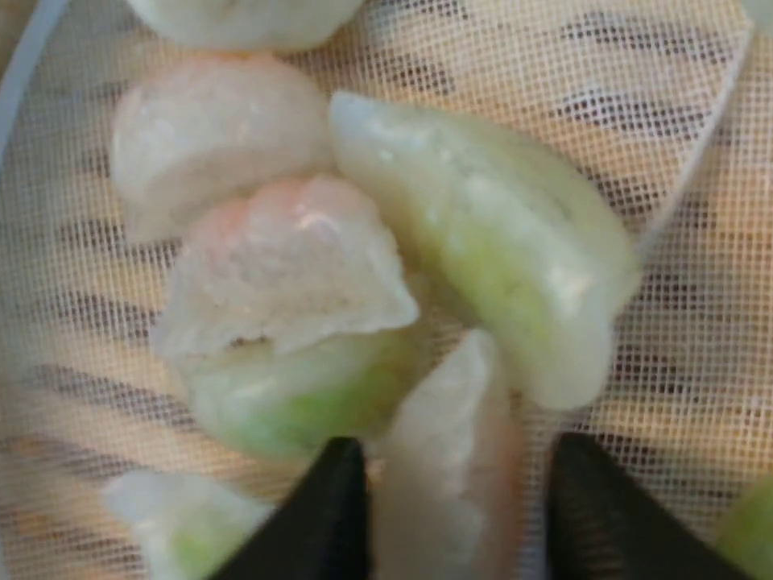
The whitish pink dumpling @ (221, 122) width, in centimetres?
2 centimetres
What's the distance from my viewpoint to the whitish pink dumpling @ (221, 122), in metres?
0.11 metres
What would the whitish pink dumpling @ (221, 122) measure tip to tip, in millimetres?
36 millimetres
